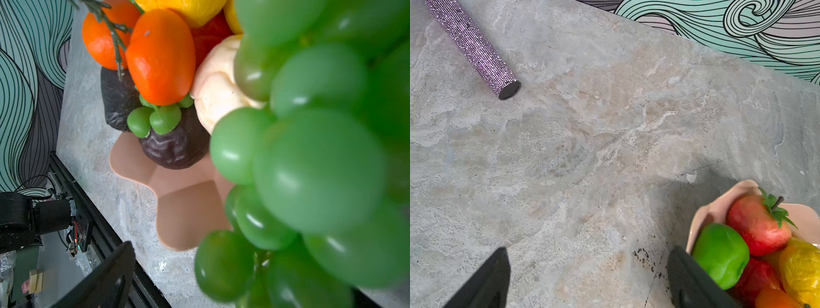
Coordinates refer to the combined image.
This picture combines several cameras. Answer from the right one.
Tell me how far the end effector's fingertips are from the sparkly purple microphone at (465, 30). (in centimetres) Tell me briefly. Answer: Close to 32.8 centimetres.
Give the horizontal offset in the image from the fingertips to the bowl at (712, 207). (in centimetres) Tell me briefly. Answer: Something like 15.4 centimetres to the right.
How far must the end effector move forward until its tips are level with the bowl at (712, 207)? (in centimetres) Tell me briefly. Answer: 14.2 centimetres more.
